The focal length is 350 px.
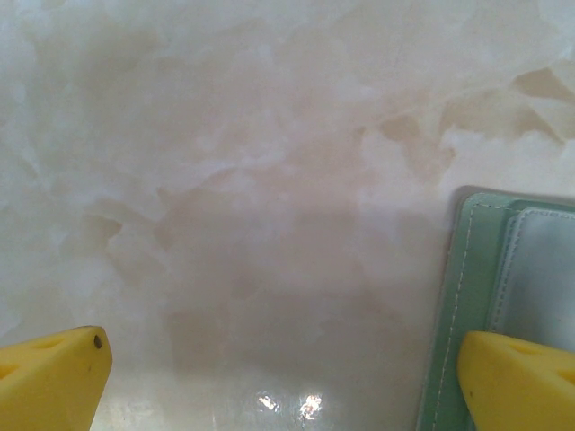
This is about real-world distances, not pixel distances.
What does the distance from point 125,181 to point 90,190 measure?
0.013m

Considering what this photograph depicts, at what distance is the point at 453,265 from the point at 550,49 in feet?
0.203

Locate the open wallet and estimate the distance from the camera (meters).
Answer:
[474, 296], 0.093 meters

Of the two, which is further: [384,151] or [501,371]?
[384,151]

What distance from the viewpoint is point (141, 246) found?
0.369 ft

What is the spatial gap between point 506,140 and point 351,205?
0.044 metres

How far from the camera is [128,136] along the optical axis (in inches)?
4.44

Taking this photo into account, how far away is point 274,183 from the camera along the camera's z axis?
0.344 ft

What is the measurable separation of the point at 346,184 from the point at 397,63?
3.7 centimetres

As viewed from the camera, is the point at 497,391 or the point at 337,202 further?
the point at 337,202

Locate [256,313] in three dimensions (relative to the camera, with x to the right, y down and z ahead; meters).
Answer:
(-0.008, 0.029, 0.106)

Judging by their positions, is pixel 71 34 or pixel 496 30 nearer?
pixel 496 30

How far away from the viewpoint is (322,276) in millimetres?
103

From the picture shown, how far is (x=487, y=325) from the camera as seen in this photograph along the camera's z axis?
0.302ft

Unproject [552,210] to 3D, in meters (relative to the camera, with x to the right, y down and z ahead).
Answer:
(0.069, -0.002, 0.089)

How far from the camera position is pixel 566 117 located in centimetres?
9.1

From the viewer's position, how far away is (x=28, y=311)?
0.395 ft

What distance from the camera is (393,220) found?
3.90 inches
